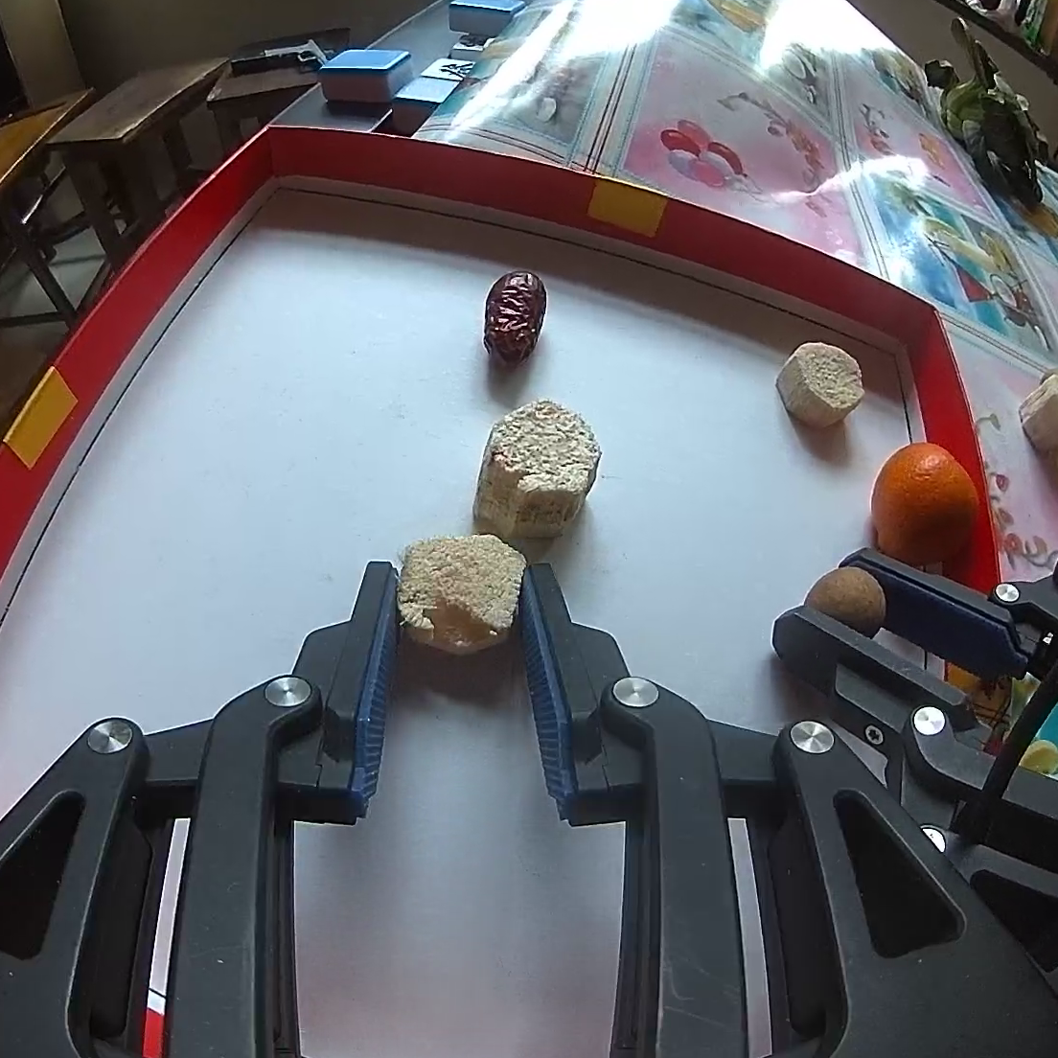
The dark date at 519,299 width? Tell me briefly.
Looks like 1.6 centimeters.
Could you estimate how far the dark date at 519,299 is from the camera? Tell me briefly.
Roughly 15.8 centimeters from the viewpoint.
Estimate the distance that separates the beige spongy chunk at 461,585 and the orange at 924,506. Tell me briefly.
Around 12.3 centimeters.
